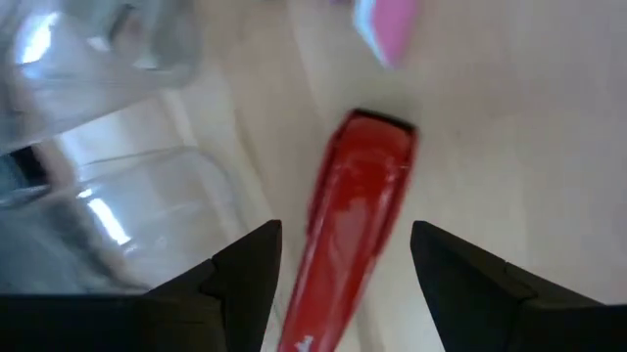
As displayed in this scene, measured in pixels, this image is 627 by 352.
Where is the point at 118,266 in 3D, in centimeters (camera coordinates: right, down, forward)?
(-17.5, 7.7, 27.8)

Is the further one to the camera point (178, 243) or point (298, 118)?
point (178, 243)

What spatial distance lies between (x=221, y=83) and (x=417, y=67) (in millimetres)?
110

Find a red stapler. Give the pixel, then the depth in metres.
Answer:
(358, 215), 0.139 metres

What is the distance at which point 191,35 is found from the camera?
0.180 m

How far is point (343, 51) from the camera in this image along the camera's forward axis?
160mm

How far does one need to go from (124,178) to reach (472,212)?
24.0cm

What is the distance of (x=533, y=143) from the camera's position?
0.151 meters

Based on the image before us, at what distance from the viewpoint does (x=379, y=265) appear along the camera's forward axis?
204 millimetres

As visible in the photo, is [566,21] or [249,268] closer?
[249,268]

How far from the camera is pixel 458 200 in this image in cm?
17.2

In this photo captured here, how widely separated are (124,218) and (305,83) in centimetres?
19.0

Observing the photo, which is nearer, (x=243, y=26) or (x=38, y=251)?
(x=243, y=26)

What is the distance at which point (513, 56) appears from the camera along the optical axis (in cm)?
14.0

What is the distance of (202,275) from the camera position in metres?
0.066

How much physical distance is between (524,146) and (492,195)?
0.029m

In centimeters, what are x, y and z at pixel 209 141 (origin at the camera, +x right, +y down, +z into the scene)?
(-6.9, -2.4, 20.4)

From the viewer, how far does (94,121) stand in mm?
225
